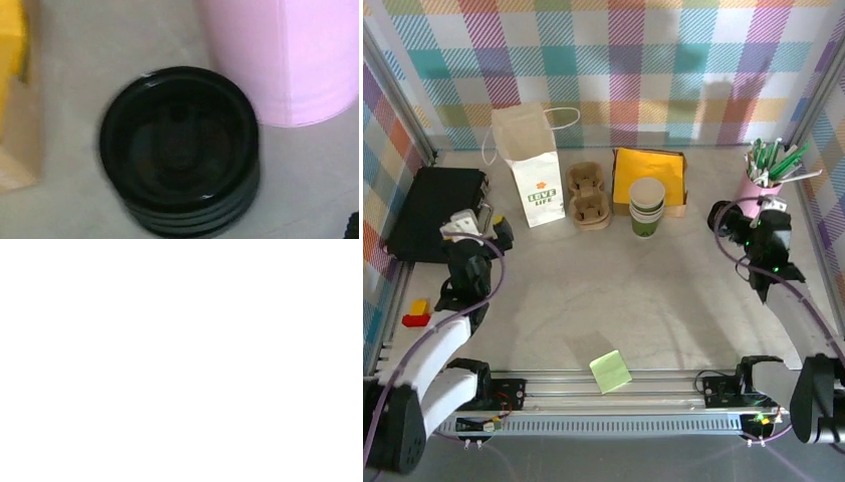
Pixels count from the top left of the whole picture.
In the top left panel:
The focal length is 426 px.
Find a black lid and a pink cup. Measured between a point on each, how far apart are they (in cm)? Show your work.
Black lid: at (180, 153), depth ≈ 24.6 cm
Pink cup: at (291, 22), depth ≈ 19.7 cm
Offset in the image plane ≈ 8.4 cm
Depth offset = 24.6 − 19.7 = 4.9 cm
Total distance = √(offset in the image plane² + depth offset²) = √(8.4² + 4.9²) = 9.7 cm
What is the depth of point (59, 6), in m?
0.42
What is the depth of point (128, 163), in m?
0.25
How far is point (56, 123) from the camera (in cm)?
33.9
